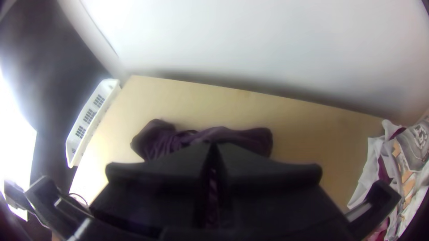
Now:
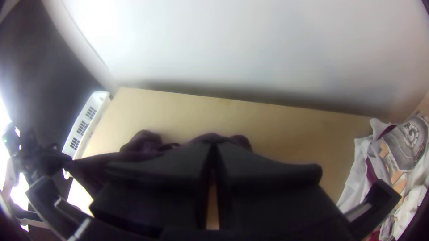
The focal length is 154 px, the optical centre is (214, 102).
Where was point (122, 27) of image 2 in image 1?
[136, 14]
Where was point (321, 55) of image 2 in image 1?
[340, 53]
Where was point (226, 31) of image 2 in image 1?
[248, 21]
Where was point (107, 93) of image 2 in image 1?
[117, 81]
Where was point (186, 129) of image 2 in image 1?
[202, 120]
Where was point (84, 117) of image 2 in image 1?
[91, 105]
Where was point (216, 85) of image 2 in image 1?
[232, 76]
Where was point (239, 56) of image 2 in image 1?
[259, 48]
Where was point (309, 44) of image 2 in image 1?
[330, 41]
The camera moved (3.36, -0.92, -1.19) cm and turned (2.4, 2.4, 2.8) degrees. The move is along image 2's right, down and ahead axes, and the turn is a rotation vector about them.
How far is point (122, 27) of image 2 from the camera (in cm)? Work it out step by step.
Match in image 1: (136, 14)
Lens distortion: too large to triangulate
Depth ≈ 51.9 cm
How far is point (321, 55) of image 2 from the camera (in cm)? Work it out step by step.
Match in image 1: (340, 53)
Lens distortion: too large to triangulate
Depth ≈ 33.2 cm
